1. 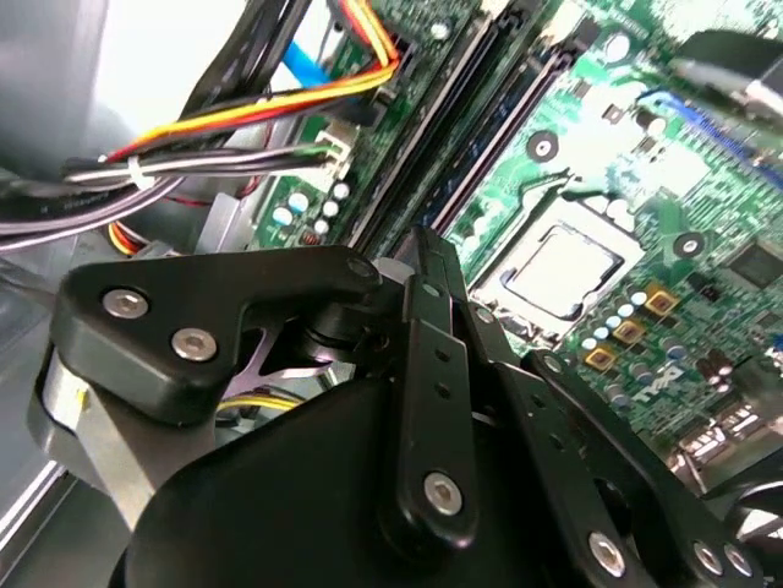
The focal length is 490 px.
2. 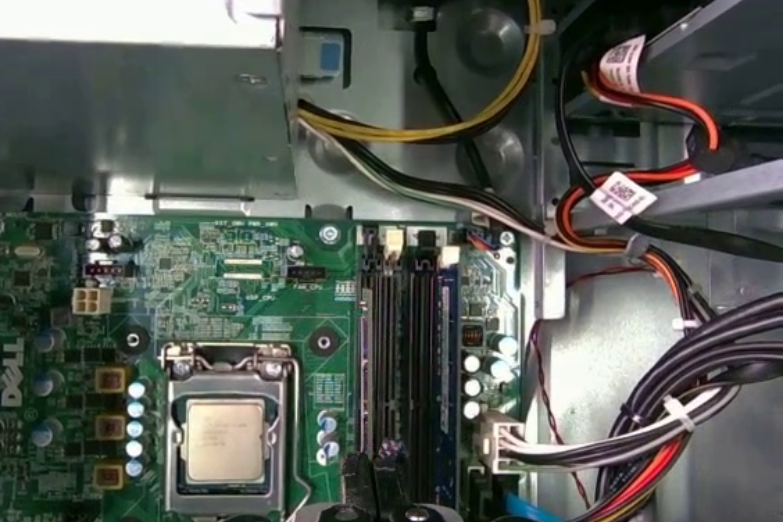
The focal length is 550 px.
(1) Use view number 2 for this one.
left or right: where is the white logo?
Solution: left
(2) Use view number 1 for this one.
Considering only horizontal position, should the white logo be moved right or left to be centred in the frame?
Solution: left
